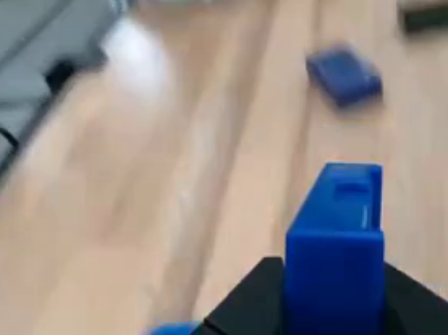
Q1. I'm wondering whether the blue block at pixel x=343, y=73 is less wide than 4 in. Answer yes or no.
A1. yes

